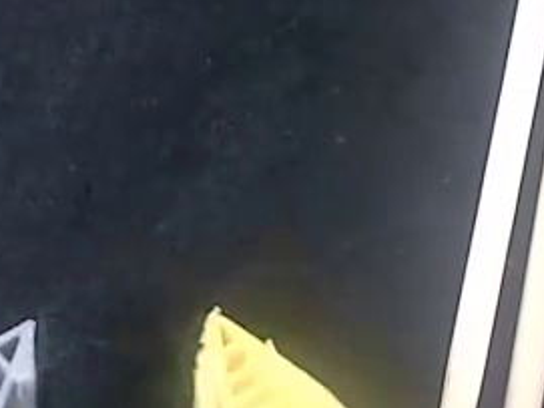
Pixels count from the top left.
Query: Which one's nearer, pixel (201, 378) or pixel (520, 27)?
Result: pixel (201, 378)
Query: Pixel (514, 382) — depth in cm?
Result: around 15.9 centimetres
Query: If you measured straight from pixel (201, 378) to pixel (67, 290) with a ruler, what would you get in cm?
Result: around 3.6 centimetres
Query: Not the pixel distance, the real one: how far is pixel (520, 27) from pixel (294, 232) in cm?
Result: around 5.4 centimetres
